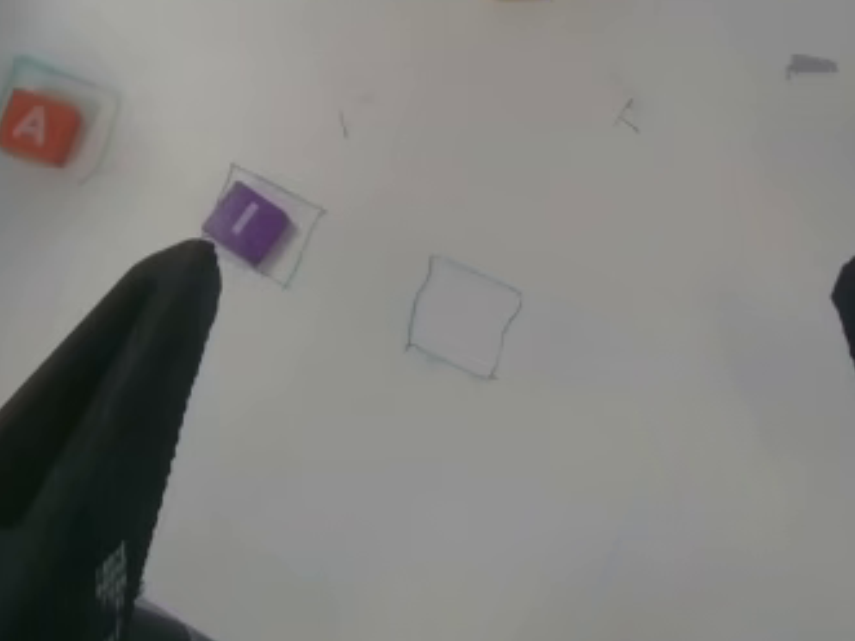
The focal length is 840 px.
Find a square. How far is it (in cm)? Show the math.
Position in the image: (246, 223)
Endpoints: (217, 203), (276, 245)
Size in pixels = sqrt((276 - 217)^2 + (245 - 203)^2) = 72 px
Real size ≈ 3.5 cm
Depth = focal length * real size / size in pixels = 840 * 3.5 / 72 = 40.8 cm
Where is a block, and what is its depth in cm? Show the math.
Position in the image: (40, 122)
Endpoints: (1, 115), (76, 141)
Size in pixels = sqrt((76 - 1)^2 + (141 - 115)^2) = 79 px
Real size ≈ 3.7 cm
Depth = focal length * real size / size in pixels = 840 * 3.7 / 79 = 39.3 cm
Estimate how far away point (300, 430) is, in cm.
40.7
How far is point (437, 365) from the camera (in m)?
0.42
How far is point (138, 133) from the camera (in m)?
0.42
